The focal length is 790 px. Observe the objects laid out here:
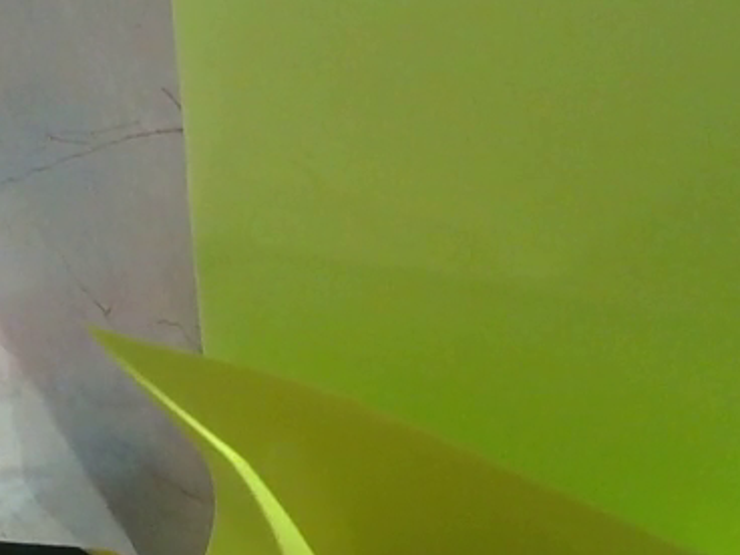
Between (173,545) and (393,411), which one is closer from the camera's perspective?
(393,411)

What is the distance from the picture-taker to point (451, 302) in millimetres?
72

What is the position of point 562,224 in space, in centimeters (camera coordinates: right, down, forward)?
(1.5, -0.4, 6.3)

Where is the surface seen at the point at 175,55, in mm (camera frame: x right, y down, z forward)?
(-22, -25, 92)

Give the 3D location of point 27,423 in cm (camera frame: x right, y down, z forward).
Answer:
(-6.7, 2.9, 15.2)

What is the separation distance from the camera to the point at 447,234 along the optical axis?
0.232 ft

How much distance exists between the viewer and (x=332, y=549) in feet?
0.30

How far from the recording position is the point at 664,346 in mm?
59

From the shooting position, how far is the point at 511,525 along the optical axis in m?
0.07

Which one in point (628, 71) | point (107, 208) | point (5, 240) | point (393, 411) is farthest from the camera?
point (5, 240)

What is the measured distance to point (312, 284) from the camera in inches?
3.33

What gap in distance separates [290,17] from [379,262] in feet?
0.08

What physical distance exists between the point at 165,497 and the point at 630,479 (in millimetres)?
79

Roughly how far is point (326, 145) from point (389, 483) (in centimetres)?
3.5

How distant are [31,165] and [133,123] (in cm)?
3.2

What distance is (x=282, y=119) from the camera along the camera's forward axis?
0.08 meters

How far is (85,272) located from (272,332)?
43mm

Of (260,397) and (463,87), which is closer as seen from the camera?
(463,87)

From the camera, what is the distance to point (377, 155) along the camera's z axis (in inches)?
2.93

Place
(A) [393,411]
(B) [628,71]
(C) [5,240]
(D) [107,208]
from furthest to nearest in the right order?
(C) [5,240]
(D) [107,208]
(A) [393,411]
(B) [628,71]

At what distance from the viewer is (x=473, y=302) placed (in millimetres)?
70
